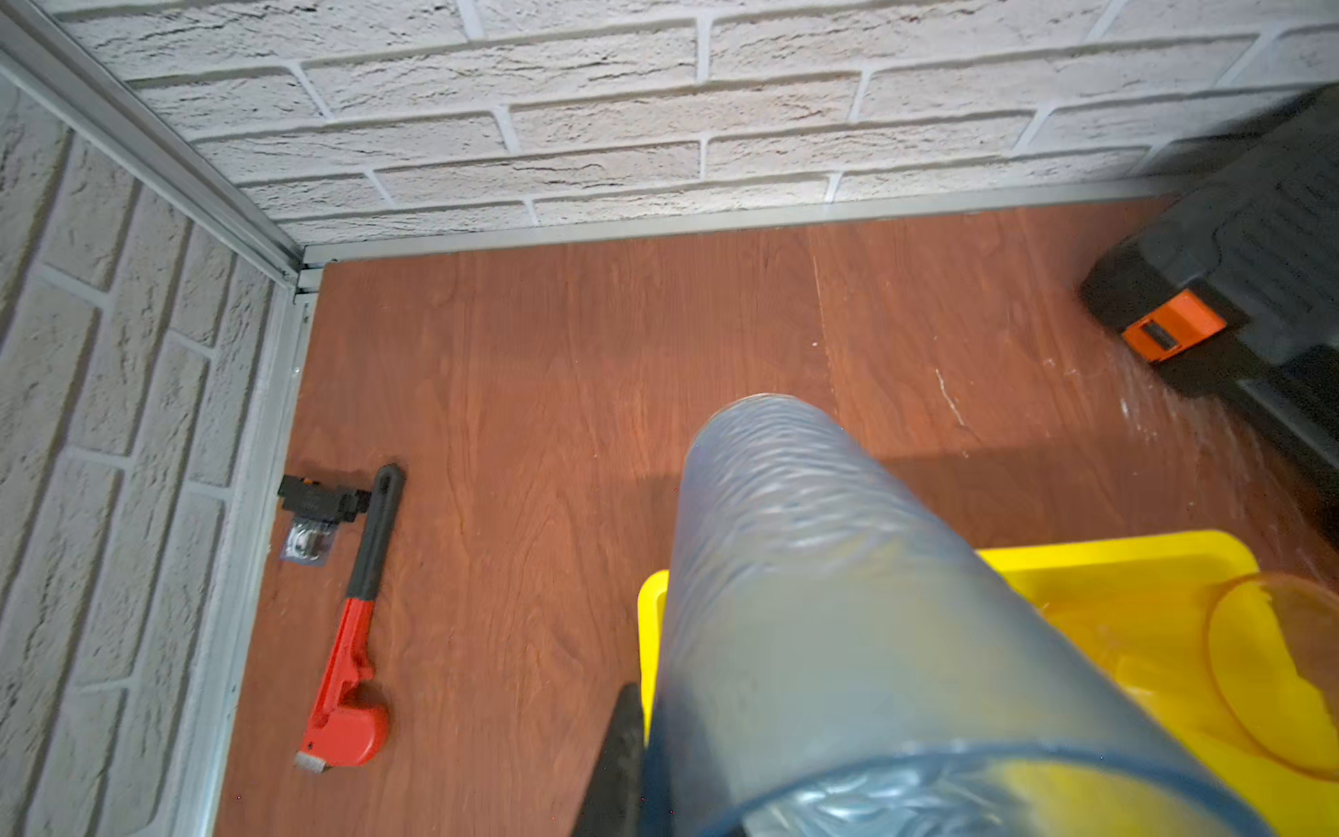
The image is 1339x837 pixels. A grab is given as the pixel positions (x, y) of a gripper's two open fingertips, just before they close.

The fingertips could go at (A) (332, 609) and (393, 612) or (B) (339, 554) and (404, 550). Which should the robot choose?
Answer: A

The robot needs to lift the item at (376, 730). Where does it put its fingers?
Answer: [[336, 626], [381, 624]]

